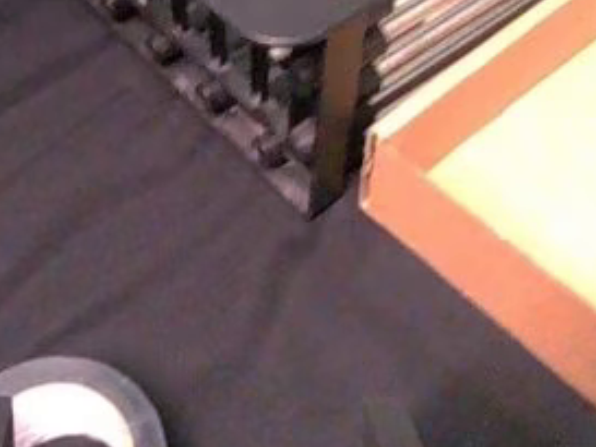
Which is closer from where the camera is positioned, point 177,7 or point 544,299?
point 544,299

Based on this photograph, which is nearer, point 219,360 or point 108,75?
point 219,360

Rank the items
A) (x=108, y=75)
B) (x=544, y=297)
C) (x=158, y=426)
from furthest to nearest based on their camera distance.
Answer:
(x=108, y=75) → (x=544, y=297) → (x=158, y=426)

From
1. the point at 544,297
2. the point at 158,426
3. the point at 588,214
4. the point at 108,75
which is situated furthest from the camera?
the point at 108,75

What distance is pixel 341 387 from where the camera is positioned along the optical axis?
256 millimetres

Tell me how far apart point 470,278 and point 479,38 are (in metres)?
0.08

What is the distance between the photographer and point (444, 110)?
27.7 cm

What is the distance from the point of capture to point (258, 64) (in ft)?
0.92

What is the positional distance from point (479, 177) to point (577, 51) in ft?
0.23

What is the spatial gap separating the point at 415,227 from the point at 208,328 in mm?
71

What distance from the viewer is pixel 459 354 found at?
264mm

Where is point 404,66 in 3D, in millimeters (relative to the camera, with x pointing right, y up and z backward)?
(33, 50, -276)

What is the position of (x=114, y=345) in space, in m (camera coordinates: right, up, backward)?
(-0.056, -0.038, -0.261)

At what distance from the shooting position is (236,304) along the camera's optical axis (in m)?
0.27

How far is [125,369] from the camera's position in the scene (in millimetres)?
257

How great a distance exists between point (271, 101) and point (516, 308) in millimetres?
100

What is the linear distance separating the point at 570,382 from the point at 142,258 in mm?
132

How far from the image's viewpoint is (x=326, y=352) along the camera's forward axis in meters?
0.26

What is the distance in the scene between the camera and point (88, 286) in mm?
272

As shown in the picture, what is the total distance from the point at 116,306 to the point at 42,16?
145mm

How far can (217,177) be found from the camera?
299 millimetres

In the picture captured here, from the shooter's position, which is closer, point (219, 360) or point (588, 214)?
point (219, 360)

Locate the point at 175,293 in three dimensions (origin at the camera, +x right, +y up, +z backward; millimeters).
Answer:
(-39, -22, -272)
